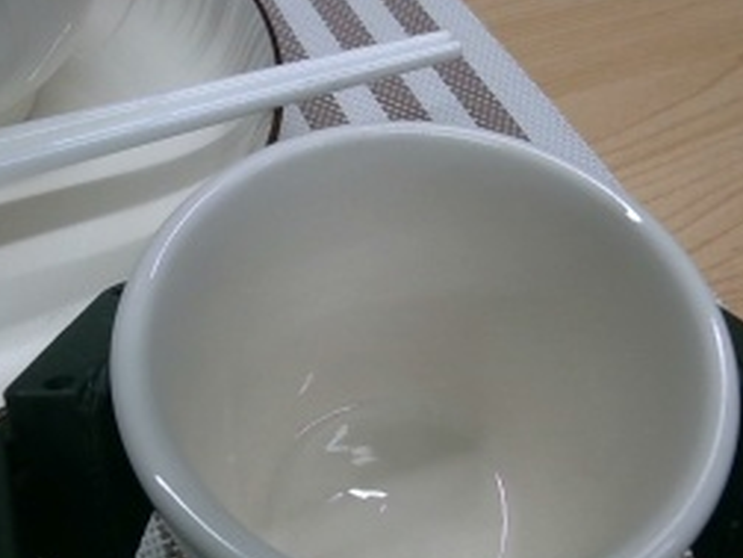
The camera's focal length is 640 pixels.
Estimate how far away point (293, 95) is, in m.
0.140
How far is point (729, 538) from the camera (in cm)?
8.0
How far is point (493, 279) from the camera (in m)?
0.100
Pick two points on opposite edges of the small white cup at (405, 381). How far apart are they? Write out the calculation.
Real span ~ 7.2 cm
Opposite edges: (113, 338), (734, 431)
Span in pixels = sqrt((734 - 113)**2 + (431 - 338)**2) = 628 px
